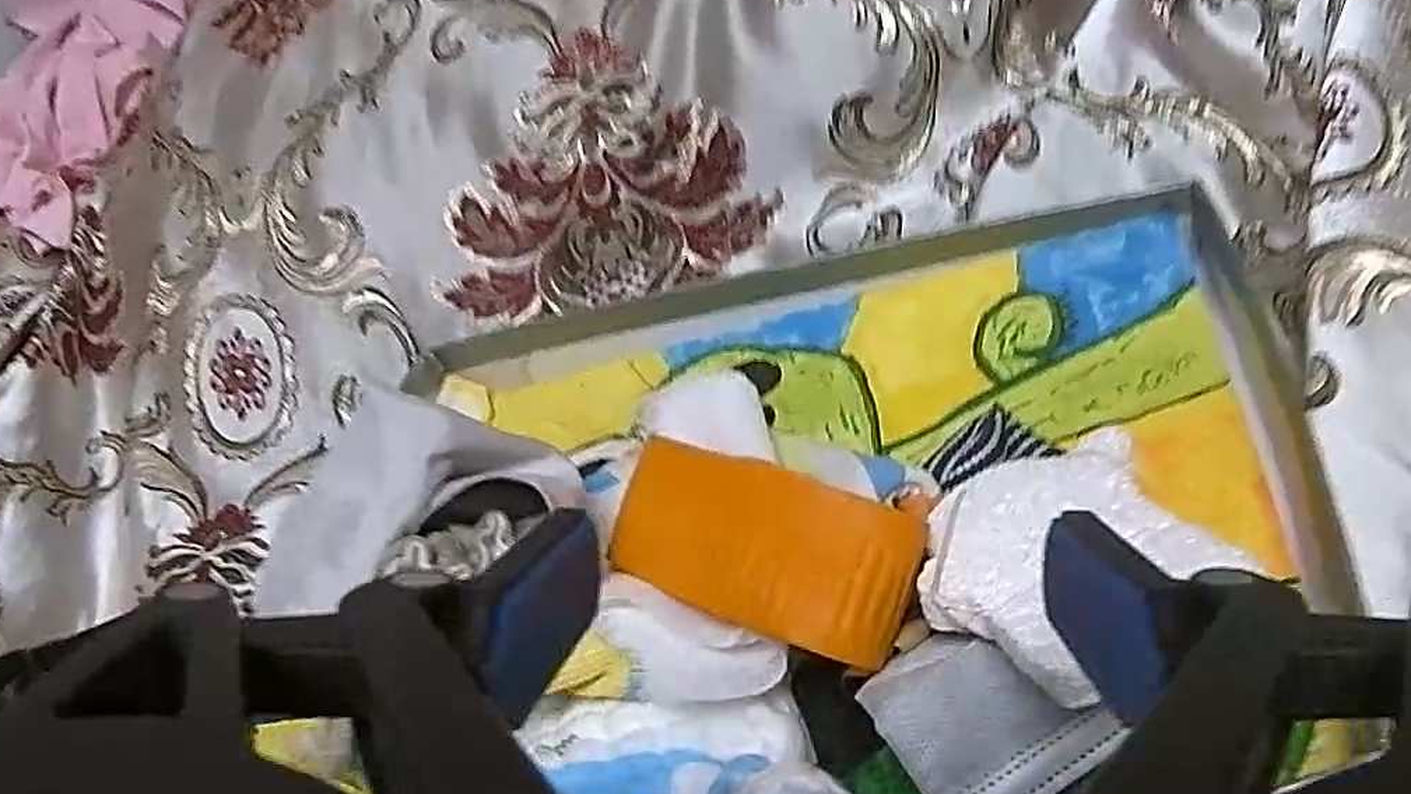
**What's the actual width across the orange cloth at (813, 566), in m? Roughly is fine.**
0.04 m

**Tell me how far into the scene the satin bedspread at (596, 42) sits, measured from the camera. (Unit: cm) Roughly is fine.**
50 cm

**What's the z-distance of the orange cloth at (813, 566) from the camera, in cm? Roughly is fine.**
24 cm

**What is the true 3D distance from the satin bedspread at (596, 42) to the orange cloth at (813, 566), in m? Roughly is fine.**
0.34 m

